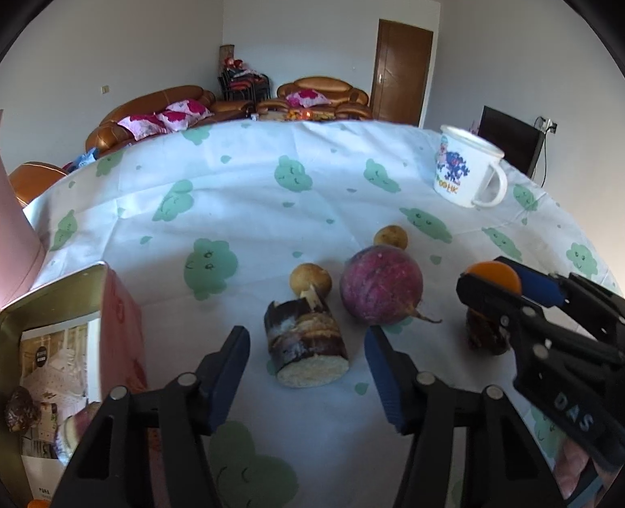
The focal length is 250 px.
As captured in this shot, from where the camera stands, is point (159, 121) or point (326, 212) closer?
point (326, 212)

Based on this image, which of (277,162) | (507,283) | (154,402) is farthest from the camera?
(277,162)

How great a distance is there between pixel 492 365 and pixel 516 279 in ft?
0.232

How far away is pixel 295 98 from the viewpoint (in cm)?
286.0

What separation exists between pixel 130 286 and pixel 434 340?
23.3 cm

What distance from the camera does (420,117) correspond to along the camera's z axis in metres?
3.434

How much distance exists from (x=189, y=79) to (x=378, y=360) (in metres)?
3.979

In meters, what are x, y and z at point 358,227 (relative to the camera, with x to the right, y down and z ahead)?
(0.043, -0.025, 0.230)

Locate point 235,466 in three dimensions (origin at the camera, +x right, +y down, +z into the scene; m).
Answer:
(-0.037, 0.103, 0.082)

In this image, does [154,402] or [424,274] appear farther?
[424,274]

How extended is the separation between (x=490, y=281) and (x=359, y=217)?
15.4 cm

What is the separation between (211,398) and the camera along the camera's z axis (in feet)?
0.202

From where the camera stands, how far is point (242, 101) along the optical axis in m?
2.845

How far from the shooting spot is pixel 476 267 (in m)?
0.122

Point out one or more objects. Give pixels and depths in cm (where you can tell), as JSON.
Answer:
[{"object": "pink tin", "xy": [51, 291]}, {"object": "cut dark stub", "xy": [306, 344], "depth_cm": 10.4}, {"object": "purple round fruit", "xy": [381, 286], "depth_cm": 12.8}, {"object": "table", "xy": [242, 194], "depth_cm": 26.2}]

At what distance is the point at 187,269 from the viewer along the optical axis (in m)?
0.178

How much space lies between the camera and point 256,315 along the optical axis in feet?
0.499

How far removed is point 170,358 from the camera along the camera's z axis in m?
0.123
